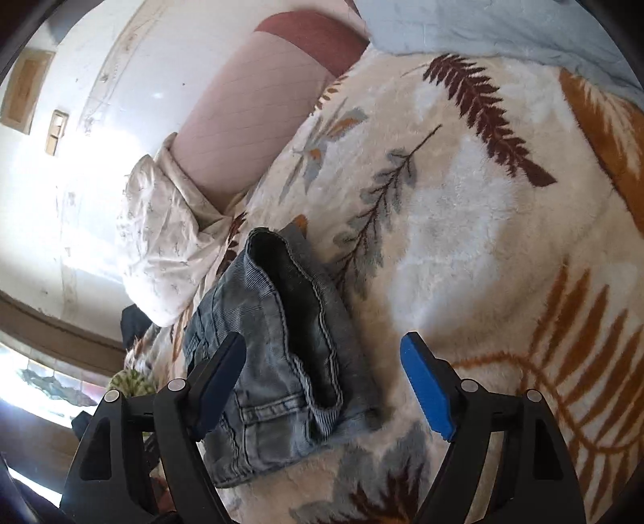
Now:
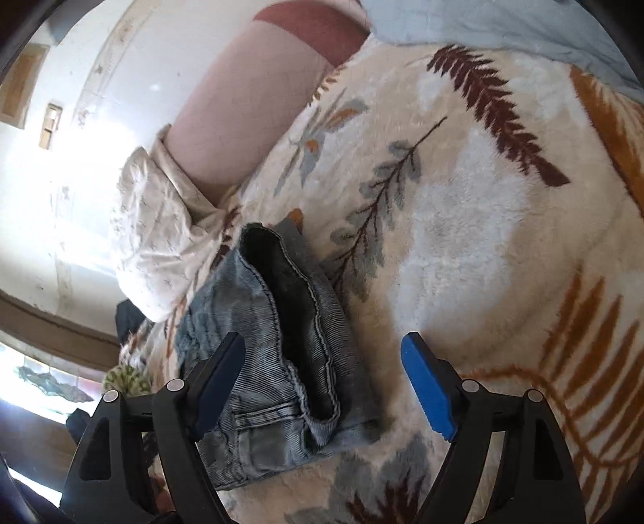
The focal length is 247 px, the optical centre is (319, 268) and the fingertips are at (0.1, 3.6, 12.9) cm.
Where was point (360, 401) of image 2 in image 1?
[361, 391]
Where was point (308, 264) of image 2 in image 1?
[313, 266]
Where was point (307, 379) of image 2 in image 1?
[312, 371]
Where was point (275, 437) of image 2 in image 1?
[281, 430]
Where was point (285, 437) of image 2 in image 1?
[290, 429]
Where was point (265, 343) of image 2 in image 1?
[272, 339]
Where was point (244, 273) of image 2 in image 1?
[252, 274]
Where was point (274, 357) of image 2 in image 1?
[281, 352]
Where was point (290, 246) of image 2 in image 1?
[295, 249]
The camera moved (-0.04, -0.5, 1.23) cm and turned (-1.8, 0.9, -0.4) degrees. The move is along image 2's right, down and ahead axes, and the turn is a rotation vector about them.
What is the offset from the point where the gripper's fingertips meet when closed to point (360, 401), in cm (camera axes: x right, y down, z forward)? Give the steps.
Same point in image 1: (361, 391)
Lens distortion: too large to triangulate
Depth by eye: about 11.7 cm
Right of the camera: about 2.2 cm
Down from the camera: about 7.0 cm
From the fingertips = (right, down, depth) - fingertips = (2.2, 7.0, 11.7) - (0.1, 3.6, 12.9) = (2.1, 3.4, -1.2) cm
Is that point where the fingertips would close? no
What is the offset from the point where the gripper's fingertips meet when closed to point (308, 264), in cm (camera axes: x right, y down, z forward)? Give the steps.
Same point in image 1: (313, 266)
Lens distortion: small
With the camera's turn undone = (313, 266) rotated by (1.8, -0.9, 0.4) degrees = (309, 258)
Shift in y = 258 - 264 = -6 px, too small to triangulate
Depth by eye: about 18.6 cm
Right of the camera = (x - centre x) * depth / focal length = (308 - 319) * 18.6 / 247 = -0.8 cm
Down from the camera = (y - centre y) * depth / focal length = (264 - 268) * 18.6 / 247 = -0.3 cm
From the fingertips = (right, down, depth) - fingertips = (-0.8, -0.3, 18.6) - (0.1, 3.6, 12.9) = (-0.9, -3.9, 5.7) cm
Is that point where the fingertips would close? no
